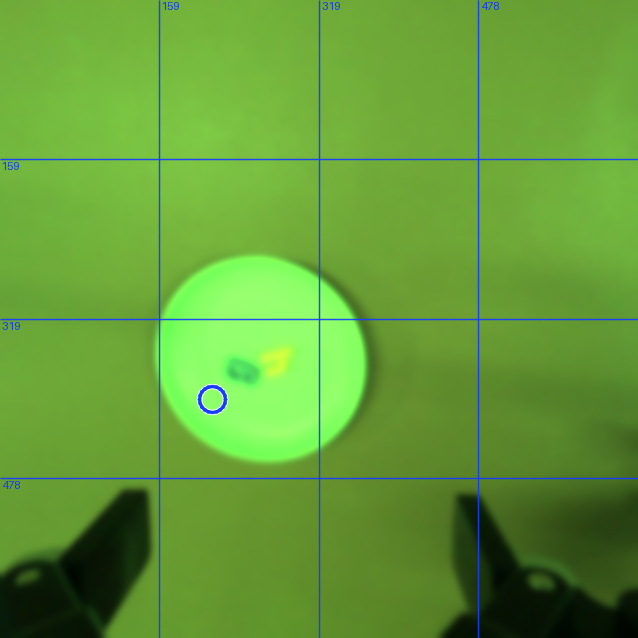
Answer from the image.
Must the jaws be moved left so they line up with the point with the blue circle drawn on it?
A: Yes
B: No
A
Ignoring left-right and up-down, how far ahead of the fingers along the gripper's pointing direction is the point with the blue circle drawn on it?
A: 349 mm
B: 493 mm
A
